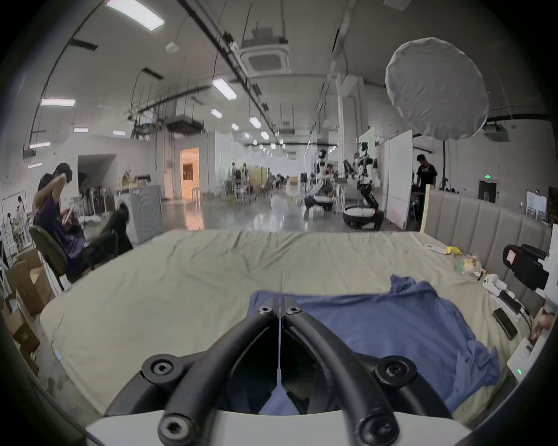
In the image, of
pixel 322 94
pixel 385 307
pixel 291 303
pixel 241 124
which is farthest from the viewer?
pixel 241 124

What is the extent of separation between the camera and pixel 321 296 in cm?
48.2

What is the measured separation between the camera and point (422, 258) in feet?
2.140

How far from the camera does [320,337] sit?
63 millimetres

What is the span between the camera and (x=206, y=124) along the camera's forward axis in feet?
20.686

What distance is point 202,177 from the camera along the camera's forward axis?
6558 mm

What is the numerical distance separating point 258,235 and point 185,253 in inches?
17.43

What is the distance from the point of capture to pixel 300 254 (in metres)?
0.782

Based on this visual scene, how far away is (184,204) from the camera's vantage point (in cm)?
547.3

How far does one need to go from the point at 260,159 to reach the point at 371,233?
22.283 feet

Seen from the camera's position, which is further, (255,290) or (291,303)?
(255,290)

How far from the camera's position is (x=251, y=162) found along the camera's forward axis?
7.100 meters

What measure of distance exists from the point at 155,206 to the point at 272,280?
8.201ft

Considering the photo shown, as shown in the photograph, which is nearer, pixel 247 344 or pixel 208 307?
pixel 247 344

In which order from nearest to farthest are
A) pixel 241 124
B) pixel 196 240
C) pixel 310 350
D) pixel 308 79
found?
pixel 310 350, pixel 196 240, pixel 308 79, pixel 241 124

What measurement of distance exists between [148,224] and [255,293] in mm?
2439

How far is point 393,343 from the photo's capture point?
276mm

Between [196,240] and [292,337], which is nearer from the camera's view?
[292,337]

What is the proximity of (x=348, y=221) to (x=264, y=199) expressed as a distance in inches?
144.54

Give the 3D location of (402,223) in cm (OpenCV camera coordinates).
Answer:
(216.1, 0.8, 244.8)

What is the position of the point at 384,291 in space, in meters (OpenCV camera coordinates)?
(0.360, 0.233, 0.475)

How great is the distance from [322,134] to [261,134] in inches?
107.18

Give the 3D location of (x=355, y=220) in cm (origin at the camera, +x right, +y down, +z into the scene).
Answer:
(127.5, -5.2, 262.3)
